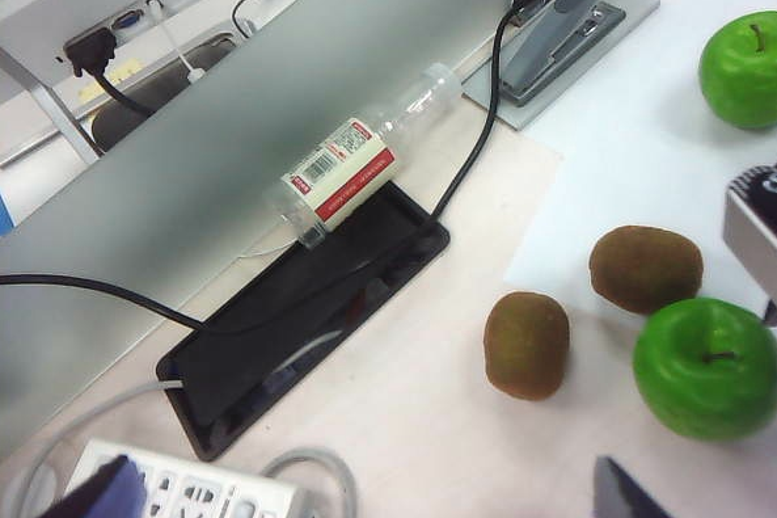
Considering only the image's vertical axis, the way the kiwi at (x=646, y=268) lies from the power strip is up.
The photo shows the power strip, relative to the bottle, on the left.
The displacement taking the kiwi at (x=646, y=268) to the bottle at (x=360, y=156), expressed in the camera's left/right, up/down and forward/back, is 196mm to the left, 86mm up and 117mm forward.
